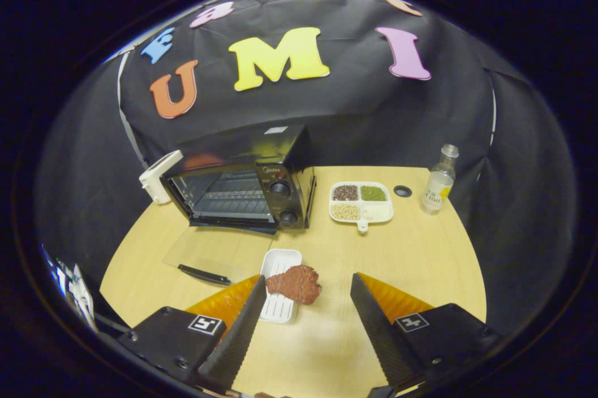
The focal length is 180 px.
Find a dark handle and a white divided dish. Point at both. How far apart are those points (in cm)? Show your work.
Dark handle: at (205, 275), depth ≈ 27.8 cm
White divided dish: at (377, 213), depth ≈ 38.8 cm
Offset across the image ≈ 37.2 cm
Depth offset = 38.8 - 27.8 = 11.0 cm
Distance = √(offset across the image² + depth offset²) = √(37.2² + 11.0²) = 38.8 cm
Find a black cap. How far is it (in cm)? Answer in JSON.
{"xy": [402, 191], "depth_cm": 44.3}
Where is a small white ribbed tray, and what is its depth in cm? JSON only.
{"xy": [278, 265], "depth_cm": 31.4}
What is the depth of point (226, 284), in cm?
27.6
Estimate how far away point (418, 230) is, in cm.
34.5
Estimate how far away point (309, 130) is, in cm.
58.8
